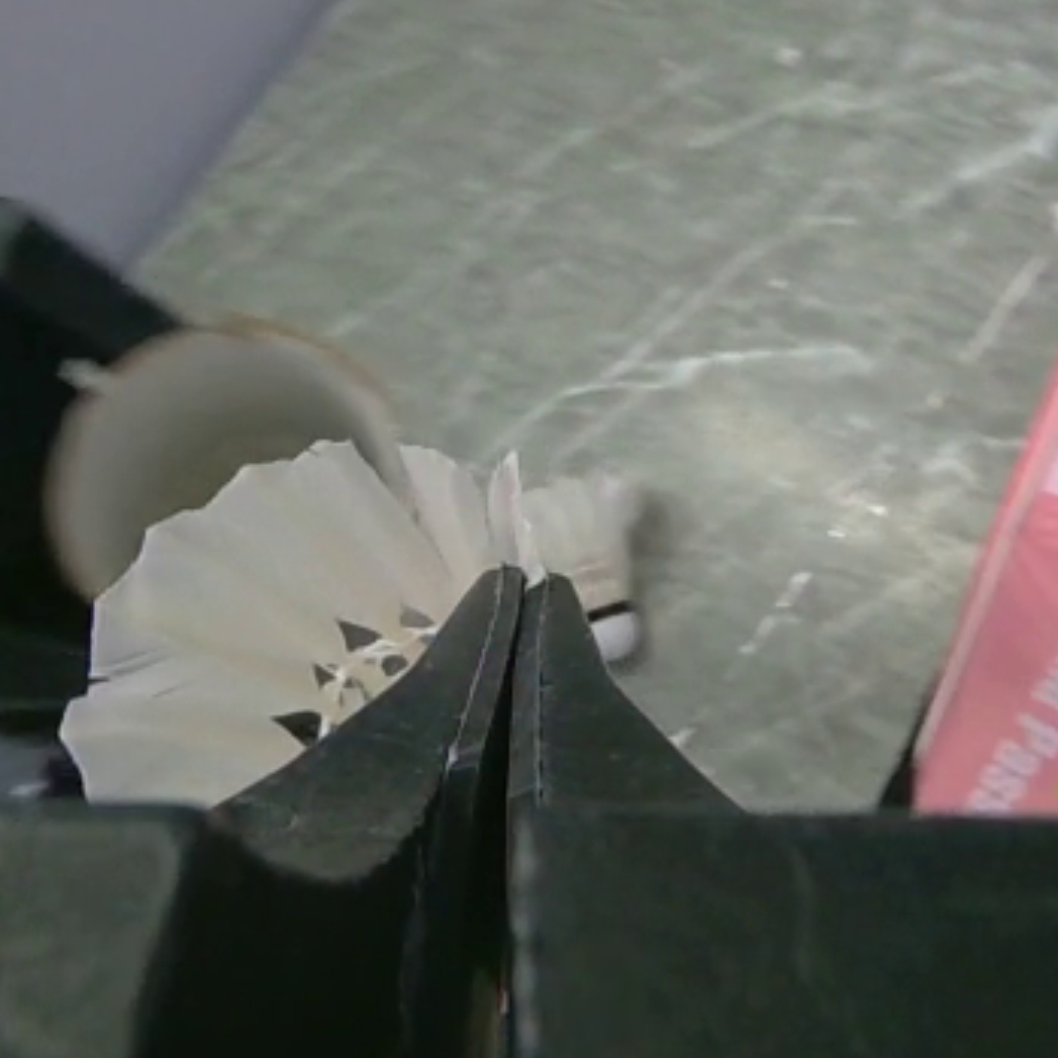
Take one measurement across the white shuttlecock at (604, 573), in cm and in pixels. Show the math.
Physical size ≈ 8.4 cm
Edges: (576, 477), (628, 655)
Size in the image = √((628 - 576)² + (655 - 477)²) = 185 px
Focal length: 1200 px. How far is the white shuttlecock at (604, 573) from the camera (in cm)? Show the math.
Distance from the camera = focal length · physical size / size in the image = 1200 · 8.4 / 185 = 54.5 cm
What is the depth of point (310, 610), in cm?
15.5
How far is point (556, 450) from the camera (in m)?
0.61
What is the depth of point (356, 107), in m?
0.77
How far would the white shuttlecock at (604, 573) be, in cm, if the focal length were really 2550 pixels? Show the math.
Distance from the camera = focal length · physical size / size in the image = 2550 · 8.4 / 185 = 115.8 cm
